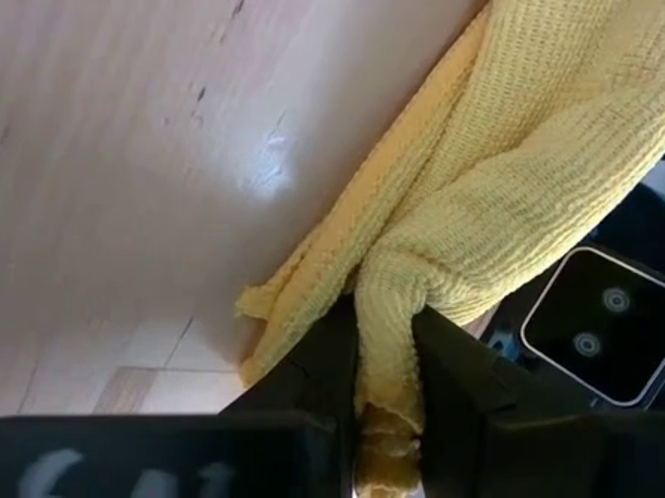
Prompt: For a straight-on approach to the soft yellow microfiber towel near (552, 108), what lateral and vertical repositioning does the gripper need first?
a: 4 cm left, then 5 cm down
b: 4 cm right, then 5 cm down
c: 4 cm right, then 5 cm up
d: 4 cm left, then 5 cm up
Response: c

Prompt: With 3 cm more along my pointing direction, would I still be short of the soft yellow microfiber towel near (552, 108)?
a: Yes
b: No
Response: b

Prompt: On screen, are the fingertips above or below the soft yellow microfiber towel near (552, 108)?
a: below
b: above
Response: a

